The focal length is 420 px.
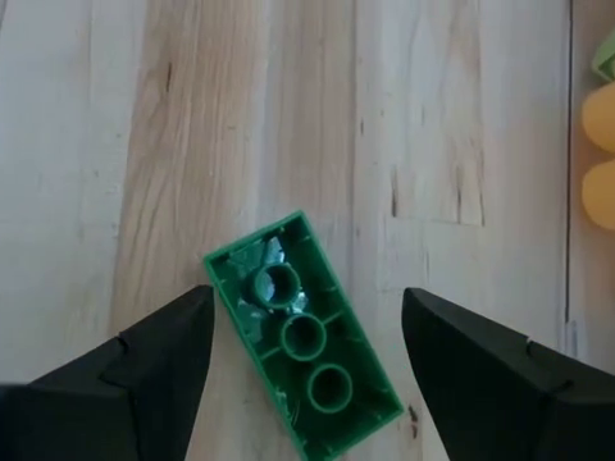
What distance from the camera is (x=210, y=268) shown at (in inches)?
4.57

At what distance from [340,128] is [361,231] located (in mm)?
39

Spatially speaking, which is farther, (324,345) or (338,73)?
(338,73)

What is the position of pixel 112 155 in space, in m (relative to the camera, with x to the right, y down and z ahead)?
(-0.064, -0.024, 0.130)

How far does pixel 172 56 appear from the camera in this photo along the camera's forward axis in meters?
0.141

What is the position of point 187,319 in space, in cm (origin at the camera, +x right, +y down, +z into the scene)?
(-2.4, 1.8, 8.1)

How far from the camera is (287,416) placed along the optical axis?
112 millimetres

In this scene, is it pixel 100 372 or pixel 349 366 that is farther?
pixel 349 366

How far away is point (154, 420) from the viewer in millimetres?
65

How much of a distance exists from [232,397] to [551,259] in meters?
0.133

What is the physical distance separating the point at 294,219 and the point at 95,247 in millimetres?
63

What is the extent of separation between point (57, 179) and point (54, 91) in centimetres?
3.0

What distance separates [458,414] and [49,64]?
15.2 centimetres

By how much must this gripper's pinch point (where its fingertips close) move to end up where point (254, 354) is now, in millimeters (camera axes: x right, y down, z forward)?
(-16, 16, 6)

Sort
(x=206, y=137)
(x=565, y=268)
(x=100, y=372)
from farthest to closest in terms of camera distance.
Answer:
(x=565, y=268)
(x=206, y=137)
(x=100, y=372)

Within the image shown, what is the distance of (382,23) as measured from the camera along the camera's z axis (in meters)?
0.167

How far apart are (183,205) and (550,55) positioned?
170mm

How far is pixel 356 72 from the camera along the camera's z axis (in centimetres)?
16.0

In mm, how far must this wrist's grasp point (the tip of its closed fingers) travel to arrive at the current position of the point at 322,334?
14

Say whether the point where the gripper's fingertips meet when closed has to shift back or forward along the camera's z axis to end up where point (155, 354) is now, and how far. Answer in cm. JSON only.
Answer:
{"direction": "back", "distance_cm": 4.3}

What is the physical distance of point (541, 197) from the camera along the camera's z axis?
175mm

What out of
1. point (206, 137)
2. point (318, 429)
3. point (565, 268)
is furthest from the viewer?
point (565, 268)

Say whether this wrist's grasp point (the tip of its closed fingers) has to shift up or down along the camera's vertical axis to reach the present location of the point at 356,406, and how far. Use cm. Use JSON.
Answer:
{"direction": "down", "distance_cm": 3.2}

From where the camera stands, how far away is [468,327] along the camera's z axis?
8.3 cm

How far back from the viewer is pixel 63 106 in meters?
0.128

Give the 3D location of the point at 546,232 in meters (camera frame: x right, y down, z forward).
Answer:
(0.094, 0.001, 0.173)

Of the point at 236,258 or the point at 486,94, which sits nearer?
the point at 236,258
